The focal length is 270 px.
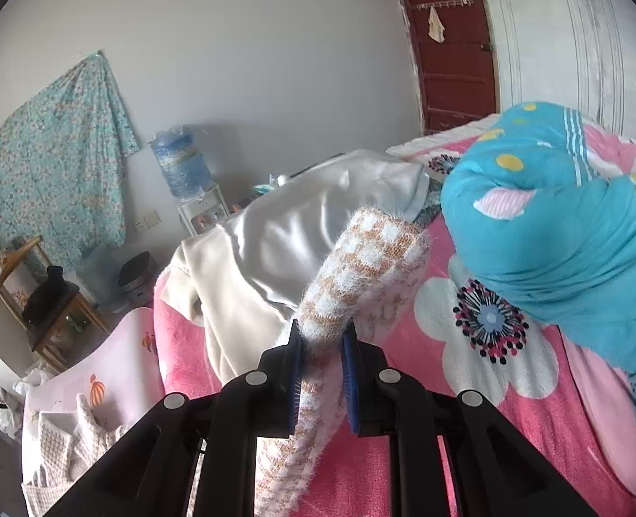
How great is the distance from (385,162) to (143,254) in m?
1.387

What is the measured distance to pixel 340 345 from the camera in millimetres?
111

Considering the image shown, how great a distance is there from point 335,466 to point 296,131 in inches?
70.71

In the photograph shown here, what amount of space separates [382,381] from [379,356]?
16mm

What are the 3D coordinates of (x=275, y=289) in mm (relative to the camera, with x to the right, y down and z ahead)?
(-48, 35, 302)

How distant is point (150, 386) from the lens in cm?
30.5

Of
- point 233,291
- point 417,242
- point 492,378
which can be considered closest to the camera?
point 417,242

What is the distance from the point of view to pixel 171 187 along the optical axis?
128.0cm

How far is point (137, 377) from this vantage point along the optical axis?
1.044 feet

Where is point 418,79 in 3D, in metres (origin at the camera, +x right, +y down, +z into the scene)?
(0.881, -1.579, 1.900)

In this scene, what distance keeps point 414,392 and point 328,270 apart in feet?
0.211

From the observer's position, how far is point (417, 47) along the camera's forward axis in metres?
1.670

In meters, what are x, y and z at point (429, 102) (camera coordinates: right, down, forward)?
(0.970, -1.365, 1.950)

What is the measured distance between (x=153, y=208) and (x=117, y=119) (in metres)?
0.594

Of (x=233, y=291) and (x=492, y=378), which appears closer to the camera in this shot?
(x=492, y=378)

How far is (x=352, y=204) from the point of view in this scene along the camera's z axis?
0.408m

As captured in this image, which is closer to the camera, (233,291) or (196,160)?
(233,291)

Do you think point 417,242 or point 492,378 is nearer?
point 417,242

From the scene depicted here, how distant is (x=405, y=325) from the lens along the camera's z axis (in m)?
0.302

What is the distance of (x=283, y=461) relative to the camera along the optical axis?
0.116 m

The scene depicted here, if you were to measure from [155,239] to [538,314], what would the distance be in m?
1.763

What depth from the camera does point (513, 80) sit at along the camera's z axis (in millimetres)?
1241

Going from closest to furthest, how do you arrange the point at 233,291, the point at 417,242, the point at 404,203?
the point at 417,242, the point at 233,291, the point at 404,203
